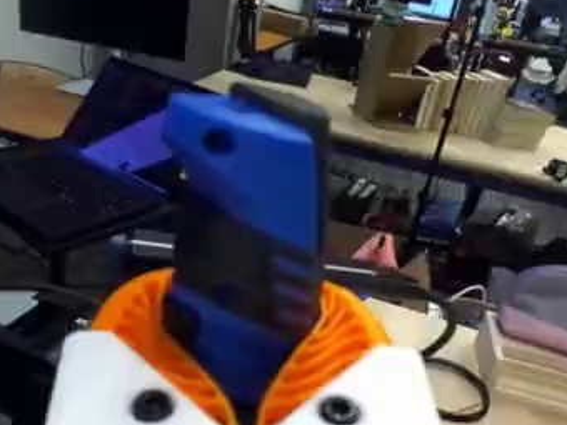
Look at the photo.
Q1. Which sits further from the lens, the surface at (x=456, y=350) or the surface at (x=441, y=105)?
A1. surface at (x=441, y=105)

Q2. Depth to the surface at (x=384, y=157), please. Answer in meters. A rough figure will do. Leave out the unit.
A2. 2.0

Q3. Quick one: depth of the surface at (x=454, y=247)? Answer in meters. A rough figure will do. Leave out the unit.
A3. 2.7

